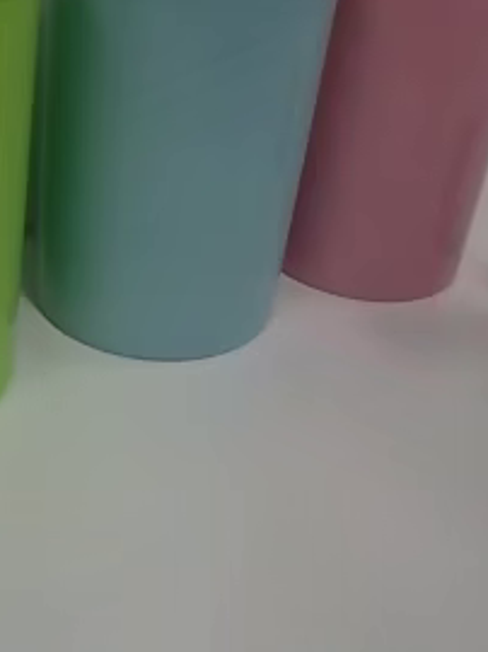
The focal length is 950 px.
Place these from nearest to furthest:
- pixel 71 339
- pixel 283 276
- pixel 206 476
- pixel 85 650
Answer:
pixel 85 650
pixel 206 476
pixel 71 339
pixel 283 276

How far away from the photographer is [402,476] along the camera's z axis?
0.48 metres

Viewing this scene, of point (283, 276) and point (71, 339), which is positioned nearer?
point (71, 339)

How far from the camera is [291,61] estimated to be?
1.490 ft

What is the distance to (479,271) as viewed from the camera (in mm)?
678

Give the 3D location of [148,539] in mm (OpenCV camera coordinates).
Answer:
(-41, 90, 424)

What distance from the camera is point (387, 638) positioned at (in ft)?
1.30

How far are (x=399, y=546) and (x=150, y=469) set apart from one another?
4.66 inches

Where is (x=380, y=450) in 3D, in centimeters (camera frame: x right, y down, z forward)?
(6.9, 6.1, 49.6)

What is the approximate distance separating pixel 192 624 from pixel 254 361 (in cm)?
18.5

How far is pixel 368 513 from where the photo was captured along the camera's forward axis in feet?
1.50

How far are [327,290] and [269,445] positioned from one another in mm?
166

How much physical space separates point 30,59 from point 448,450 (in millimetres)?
286

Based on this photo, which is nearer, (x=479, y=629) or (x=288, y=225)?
(x=479, y=629)

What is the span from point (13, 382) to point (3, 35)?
195 millimetres

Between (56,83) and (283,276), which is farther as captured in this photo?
(283,276)

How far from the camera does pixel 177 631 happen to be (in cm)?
38.8

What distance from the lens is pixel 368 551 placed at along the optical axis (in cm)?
43.5

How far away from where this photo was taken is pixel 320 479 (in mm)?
471

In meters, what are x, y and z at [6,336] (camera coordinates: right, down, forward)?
(-0.118, 0.004, 0.473)

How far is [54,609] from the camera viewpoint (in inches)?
15.30

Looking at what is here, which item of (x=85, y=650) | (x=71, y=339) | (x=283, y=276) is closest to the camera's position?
(x=85, y=650)

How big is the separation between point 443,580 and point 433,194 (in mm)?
247
